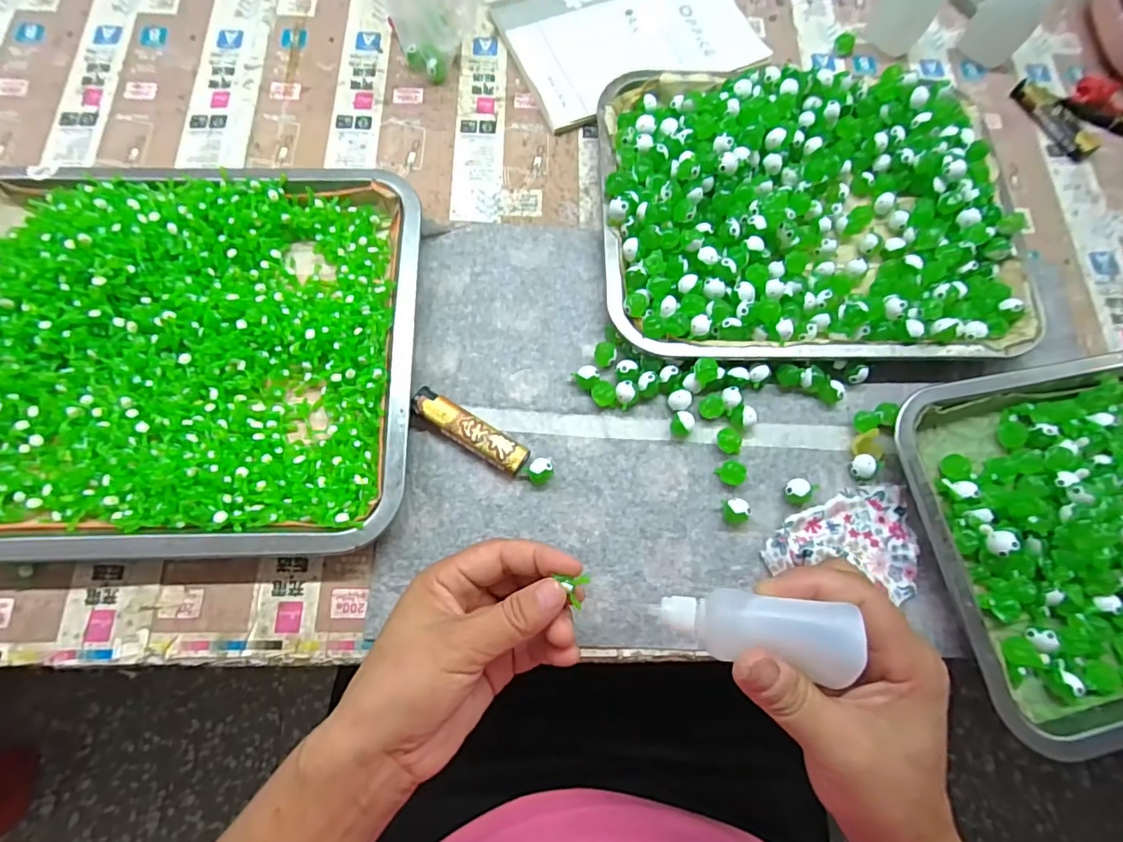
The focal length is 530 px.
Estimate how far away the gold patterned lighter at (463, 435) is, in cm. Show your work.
Endpoints: (413, 397), (523, 465)
True span ≈ 8.1 cm
Span in pixels = √((523 - 413)² + (465 - 397)²) = 129 px
Depth = focal length · true span / span in pixels = 530 · 8.1 / 129 = 33.3 cm
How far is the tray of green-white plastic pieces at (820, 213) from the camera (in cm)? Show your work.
Endpoints: (601, 225), (1022, 222)
True span ≈ 30.2 cm
Span in pixels = √((1022 - 601)² + (225 - 222)²) = 421 px
Depth = focal length · true span / span in pixels = 530 · 30.2 / 421 = 38.0 cm
